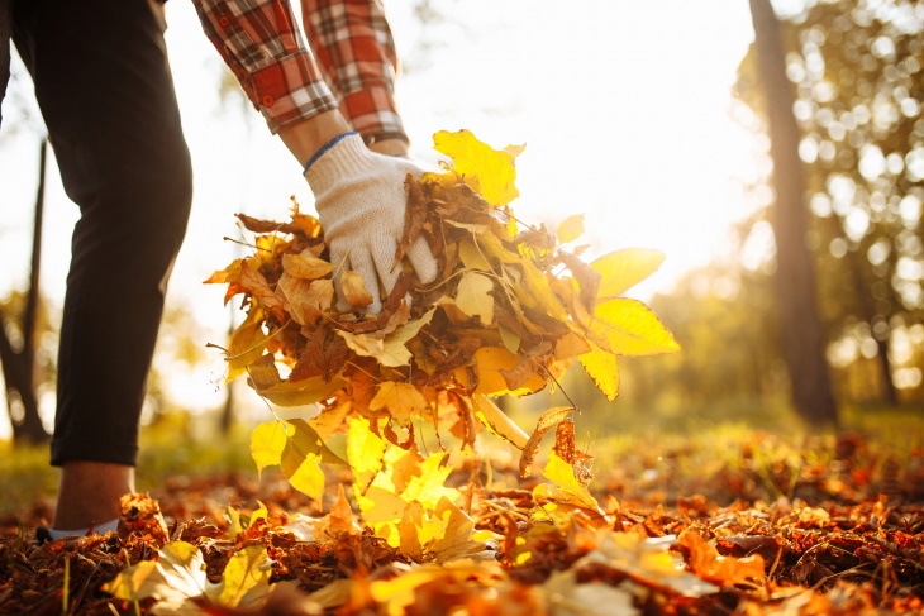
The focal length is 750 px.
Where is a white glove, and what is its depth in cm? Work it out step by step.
Position in the image: (366, 214)
Edges: (339, 137), (390, 292)
Size in pixels = √((390 - 339)² + (292 - 137)²) = 163 px
Actual size ≈ 17.8 cm
Distance = focal length · actual size / size in pixels = 750 · 17.8 / 163 = 81.9 cm
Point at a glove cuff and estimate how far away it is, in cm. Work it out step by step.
Position in the image: (338, 162)
Edges: (308, 180), (365, 146)
Size in pixels = √((365 - 308)² + (180 - 146)²) = 66 px
Actual size ≈ 7.4 cm
Distance = focal length · actual size / size in pixels = 750 · 7.4 / 66 = 84.1 cm
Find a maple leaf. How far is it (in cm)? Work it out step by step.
Position in the image: (481, 165)
Edges: (439, 132), (518, 194)
Size in pixels = √((518 - 439)² + (194 - 132)²) = 100 px
Actual size ≈ 10.6 cm
Distance = focal length · actual size / size in pixels = 750 · 10.6 / 100 = 79.5 cm
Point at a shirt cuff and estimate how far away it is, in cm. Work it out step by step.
Position in the image: (374, 113)
Edges: (343, 98), (406, 134)
Size in pixels = √((406 - 343)² + (134 - 98)²) = 73 px
Actual size ≈ 10.1 cm
Distance = focal length · actual size / size in pixels = 750 · 10.1 / 73 = 103.8 cm
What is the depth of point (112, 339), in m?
0.903
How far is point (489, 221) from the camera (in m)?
0.802
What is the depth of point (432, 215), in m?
0.815
